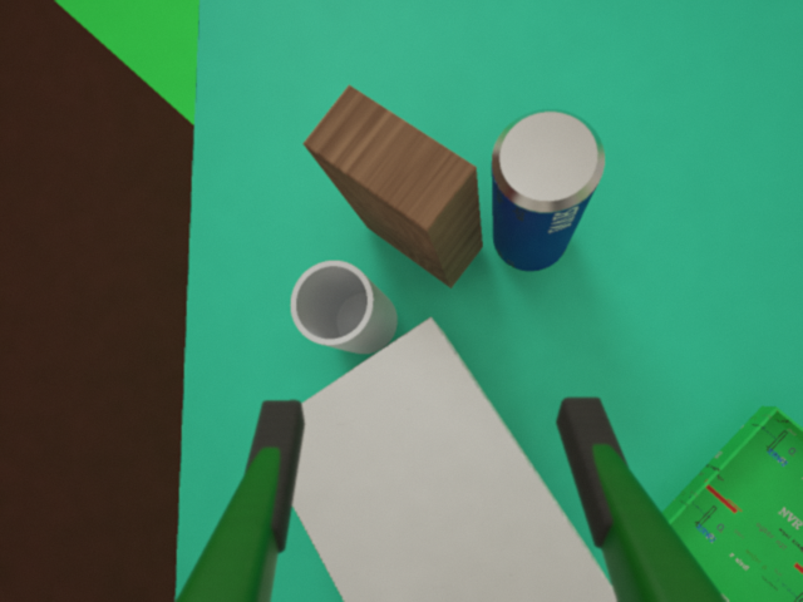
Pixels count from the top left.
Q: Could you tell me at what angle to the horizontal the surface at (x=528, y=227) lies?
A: 90 deg
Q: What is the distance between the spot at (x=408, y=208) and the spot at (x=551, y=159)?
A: 0.07 metres
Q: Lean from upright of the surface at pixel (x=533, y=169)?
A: 90 deg
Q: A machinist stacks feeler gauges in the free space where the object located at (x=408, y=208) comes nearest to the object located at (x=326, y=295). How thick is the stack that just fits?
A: 0.03 metres
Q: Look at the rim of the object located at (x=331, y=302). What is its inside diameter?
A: 0.04 metres
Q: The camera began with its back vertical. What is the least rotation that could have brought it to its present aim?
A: 76 deg
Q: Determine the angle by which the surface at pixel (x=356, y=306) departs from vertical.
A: 90 deg
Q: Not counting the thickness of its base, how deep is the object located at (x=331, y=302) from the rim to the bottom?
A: 0.08 metres
